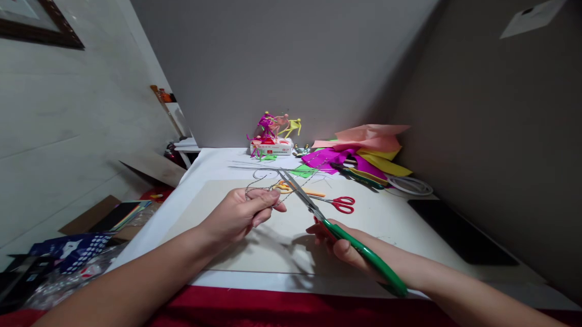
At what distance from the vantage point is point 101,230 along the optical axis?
81.8 cm

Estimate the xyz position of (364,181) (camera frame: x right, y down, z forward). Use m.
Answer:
(0.194, 0.066, 0.451)

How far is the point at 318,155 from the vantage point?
1.944ft

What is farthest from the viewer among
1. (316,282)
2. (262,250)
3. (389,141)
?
(389,141)

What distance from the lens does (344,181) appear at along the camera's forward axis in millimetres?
475

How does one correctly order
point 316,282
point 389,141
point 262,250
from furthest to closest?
point 389,141 > point 262,250 > point 316,282

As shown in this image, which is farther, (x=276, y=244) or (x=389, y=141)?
(x=389, y=141)

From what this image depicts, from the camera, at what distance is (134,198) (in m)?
1.156

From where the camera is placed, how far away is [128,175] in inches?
44.60

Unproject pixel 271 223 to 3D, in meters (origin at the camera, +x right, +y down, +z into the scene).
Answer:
(-0.041, 0.165, 0.316)

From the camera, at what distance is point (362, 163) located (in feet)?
1.819

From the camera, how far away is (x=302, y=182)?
18.18 inches

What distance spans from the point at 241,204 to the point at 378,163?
0.501m

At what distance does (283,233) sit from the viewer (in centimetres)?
29.4

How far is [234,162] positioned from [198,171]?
5.07 inches

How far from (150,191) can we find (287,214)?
1610mm

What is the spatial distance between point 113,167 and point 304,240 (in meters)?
1.534

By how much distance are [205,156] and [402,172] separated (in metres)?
0.702

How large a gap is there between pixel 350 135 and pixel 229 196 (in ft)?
1.726

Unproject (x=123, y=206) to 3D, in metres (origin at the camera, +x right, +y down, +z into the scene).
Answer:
(-1.197, 0.412, 0.991)

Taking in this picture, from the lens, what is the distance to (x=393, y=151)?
22.37 inches

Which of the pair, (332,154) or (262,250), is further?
(332,154)

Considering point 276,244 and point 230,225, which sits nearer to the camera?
point 230,225
